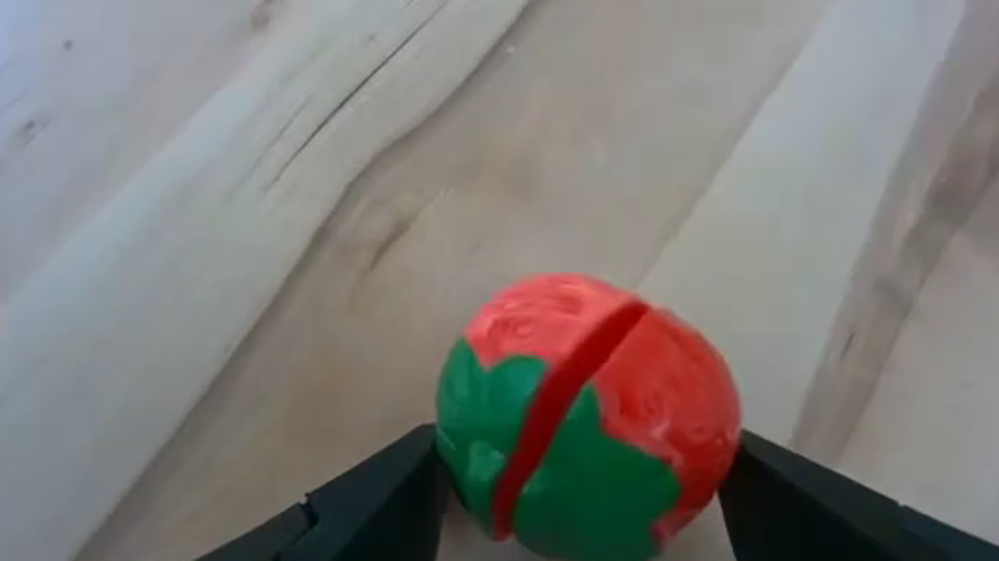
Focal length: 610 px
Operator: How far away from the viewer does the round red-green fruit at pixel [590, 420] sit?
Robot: Maybe 8.0cm.
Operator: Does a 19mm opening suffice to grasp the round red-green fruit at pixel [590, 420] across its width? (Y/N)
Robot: N
